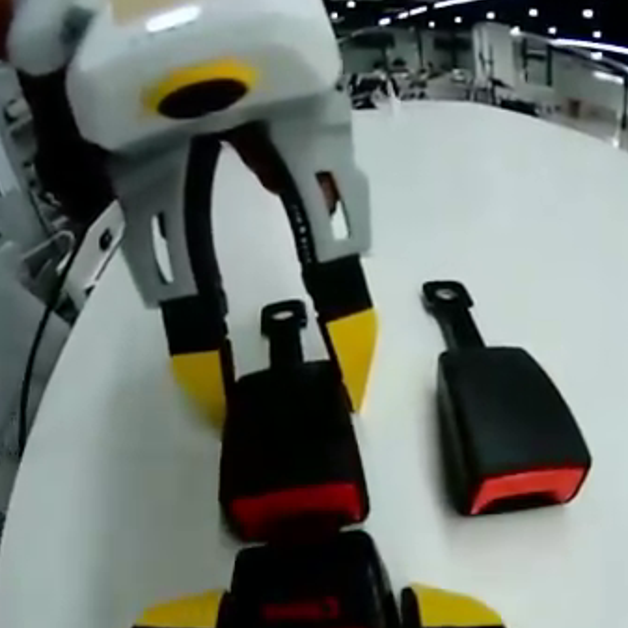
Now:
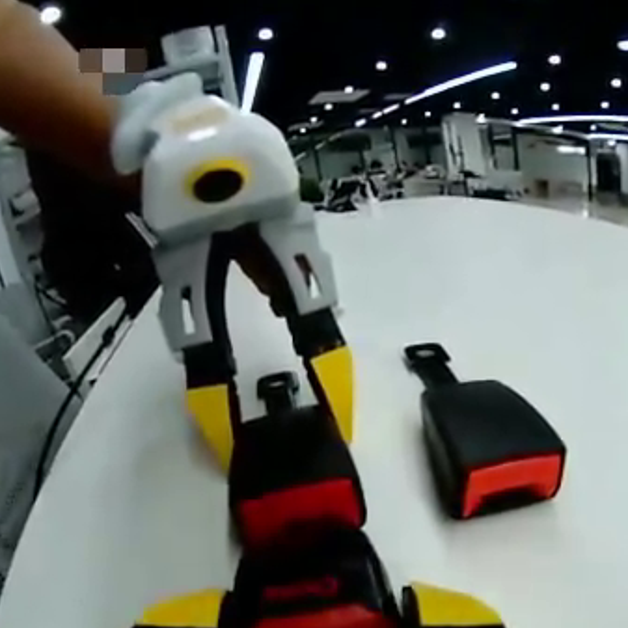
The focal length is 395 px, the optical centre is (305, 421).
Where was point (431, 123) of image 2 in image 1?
[461, 29]
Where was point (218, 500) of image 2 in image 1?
[212, 458]
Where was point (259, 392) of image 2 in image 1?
[263, 327]
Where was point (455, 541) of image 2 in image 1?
[461, 538]
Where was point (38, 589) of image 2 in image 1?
[35, 559]
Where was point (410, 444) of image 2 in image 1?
[423, 411]
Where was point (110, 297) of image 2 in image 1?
[109, 197]
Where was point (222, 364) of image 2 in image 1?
[213, 319]
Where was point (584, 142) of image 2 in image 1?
[623, 73]
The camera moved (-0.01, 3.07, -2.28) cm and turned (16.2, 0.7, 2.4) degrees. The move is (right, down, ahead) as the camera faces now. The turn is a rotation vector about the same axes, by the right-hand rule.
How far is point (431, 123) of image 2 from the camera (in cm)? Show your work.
Match in image 1: (461, 29)
Lens distortion: too large to triangulate
Depth by eye ≈ 452.4 cm
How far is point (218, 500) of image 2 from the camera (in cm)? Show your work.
Match in image 1: (212, 458)
Lens distortion: small
Without the rotation = (212, 458) rotated by (-16.2, -0.7, -2.4) degrees = (204, 582)
Parallax in y = 582 - 500 = 82 px
Pixels from centre = 582 - 421 = 161 px
Depth = (focal length × move down - pixels from centre × move ahead) / parallax = (395 × 3.07 - 161 × (-2.28)) / 82 = (1212.65 - (-367.08)) / 82 = 1579.73 / 82 = 19.3 cm
